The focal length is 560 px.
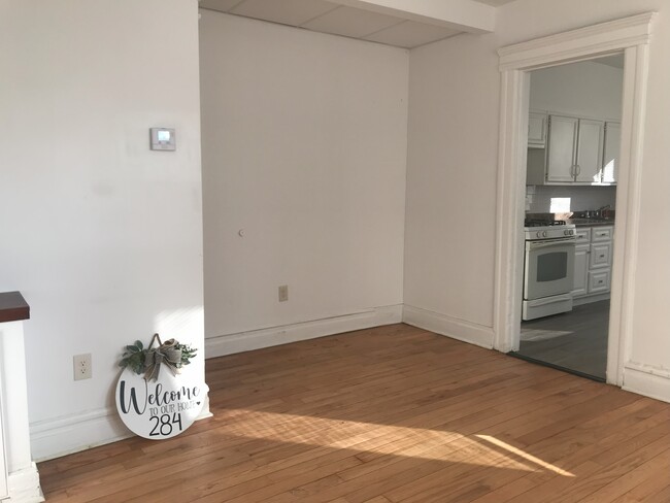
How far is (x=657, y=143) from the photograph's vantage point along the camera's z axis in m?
3.12

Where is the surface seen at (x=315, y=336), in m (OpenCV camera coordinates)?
(-0.15, 0.68, 4.45)

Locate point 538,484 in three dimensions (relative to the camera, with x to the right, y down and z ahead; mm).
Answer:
(843, 967, 2318)

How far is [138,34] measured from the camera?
259 cm

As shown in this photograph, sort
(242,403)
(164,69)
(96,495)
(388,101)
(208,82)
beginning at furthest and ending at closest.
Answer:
1. (388,101)
2. (208,82)
3. (242,403)
4. (164,69)
5. (96,495)

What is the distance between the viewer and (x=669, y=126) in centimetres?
306

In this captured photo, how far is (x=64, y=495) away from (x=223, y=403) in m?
1.02

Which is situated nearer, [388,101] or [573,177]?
[388,101]

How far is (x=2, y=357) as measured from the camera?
2.09 metres

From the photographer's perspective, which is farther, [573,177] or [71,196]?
[573,177]

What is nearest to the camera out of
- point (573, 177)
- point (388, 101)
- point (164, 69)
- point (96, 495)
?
point (96, 495)

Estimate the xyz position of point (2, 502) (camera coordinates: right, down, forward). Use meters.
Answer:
(-1.26, 0.95, 2.13)

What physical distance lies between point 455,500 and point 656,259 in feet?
6.26

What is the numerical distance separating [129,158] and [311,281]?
205 centimetres

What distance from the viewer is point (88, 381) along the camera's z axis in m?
2.62

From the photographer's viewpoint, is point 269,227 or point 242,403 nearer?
point 242,403

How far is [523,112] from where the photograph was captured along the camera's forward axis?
3891mm

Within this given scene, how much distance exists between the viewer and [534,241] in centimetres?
491

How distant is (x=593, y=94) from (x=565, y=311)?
2360 mm

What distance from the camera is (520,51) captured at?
12.4ft

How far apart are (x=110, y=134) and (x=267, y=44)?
1.78 metres

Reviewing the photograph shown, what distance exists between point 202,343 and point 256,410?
1.60ft

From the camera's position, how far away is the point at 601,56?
3.39 m
